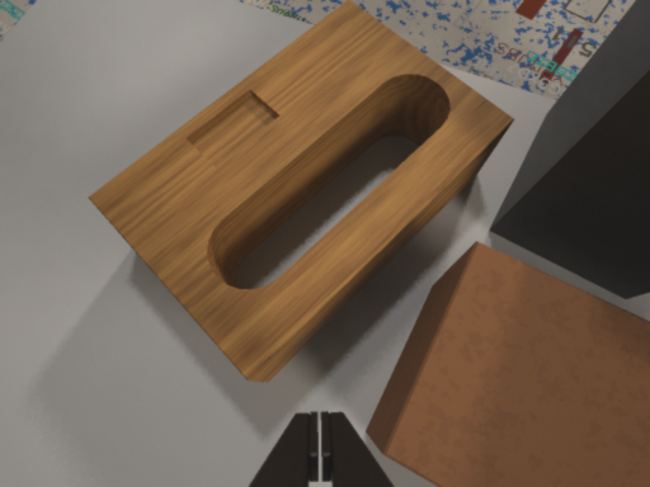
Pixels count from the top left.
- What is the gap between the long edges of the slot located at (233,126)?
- 1.9 centimeters
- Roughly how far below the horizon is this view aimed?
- 71 deg
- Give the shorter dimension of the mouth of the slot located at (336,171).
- 3.2 centimeters
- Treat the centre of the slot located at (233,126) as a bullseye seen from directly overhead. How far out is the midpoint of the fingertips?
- 11.6 centimeters
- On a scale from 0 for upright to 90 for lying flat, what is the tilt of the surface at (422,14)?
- 90 deg
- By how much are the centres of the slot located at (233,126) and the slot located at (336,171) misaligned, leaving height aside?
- 4.7 centimeters
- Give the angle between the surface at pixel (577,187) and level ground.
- 90 deg
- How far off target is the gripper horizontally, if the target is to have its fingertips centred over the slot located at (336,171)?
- 8.9 centimeters
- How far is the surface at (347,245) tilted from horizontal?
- 0 deg
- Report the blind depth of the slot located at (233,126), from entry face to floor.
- 0.4 centimeters
